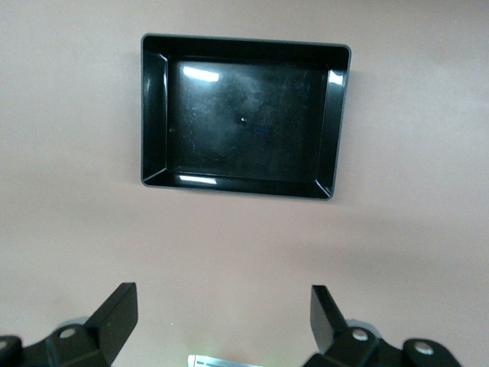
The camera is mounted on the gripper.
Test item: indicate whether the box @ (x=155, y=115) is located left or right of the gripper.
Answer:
left
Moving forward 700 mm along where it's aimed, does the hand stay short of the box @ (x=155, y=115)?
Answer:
no
